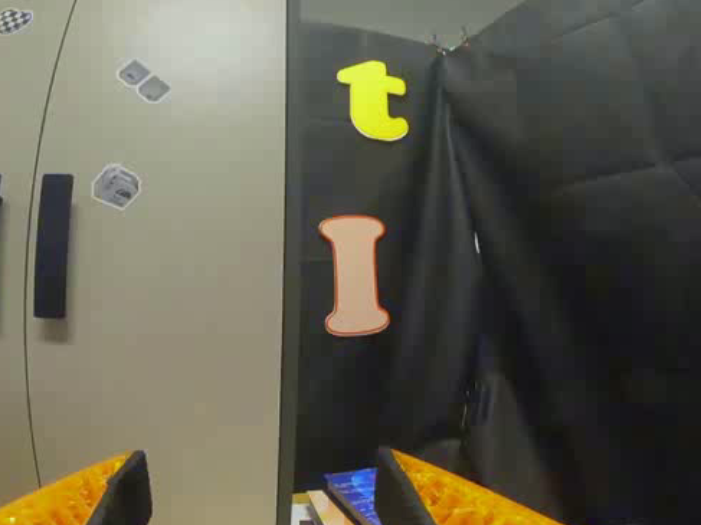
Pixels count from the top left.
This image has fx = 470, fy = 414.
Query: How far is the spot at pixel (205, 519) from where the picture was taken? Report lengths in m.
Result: Its depth is about 0.426 meters.
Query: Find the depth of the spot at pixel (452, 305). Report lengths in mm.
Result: That's 1127 millimeters.
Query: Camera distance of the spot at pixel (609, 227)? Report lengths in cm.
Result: About 72.2 centimeters from the camera.
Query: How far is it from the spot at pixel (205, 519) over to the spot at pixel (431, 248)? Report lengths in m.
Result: Close to 0.895 meters.
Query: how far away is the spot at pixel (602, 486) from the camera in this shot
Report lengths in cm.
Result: About 69.6 centimeters.
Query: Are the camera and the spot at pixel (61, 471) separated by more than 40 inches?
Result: no
